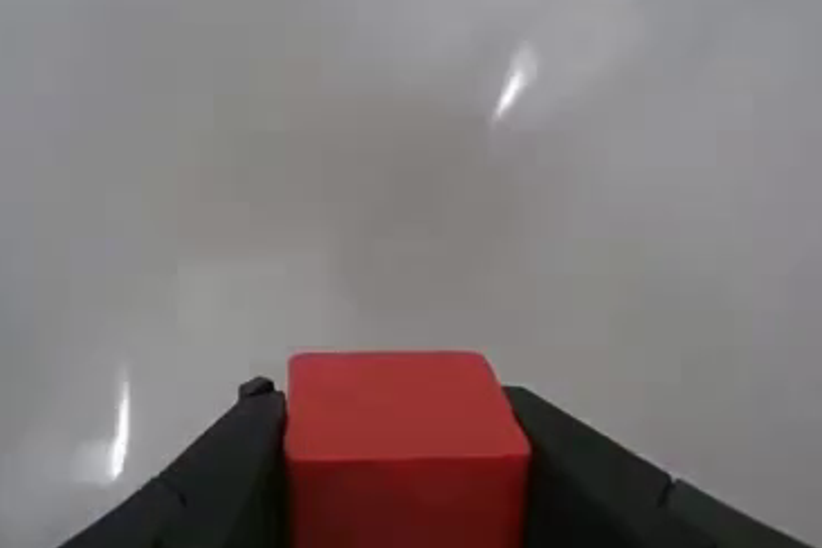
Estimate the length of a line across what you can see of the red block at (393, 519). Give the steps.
Actual span ≈ 2.7 cm
Endpoints: (291, 516), (522, 525)
Span in the image = √((522 - 291)² + (525 - 516)²) = 231 px
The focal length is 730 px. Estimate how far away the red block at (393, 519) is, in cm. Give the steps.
Distance from the camera = focal length × actual span / span in the image = 730 × 2.7 / 231 = 8.5 cm
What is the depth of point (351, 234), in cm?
23.5
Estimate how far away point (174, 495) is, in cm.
7.1
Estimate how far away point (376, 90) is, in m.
0.22
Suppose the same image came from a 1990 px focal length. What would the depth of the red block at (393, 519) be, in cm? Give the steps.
Distance from the camera = focal length × actual span / span in the image = 1990 × 2.7 / 231 = 23.3 cm
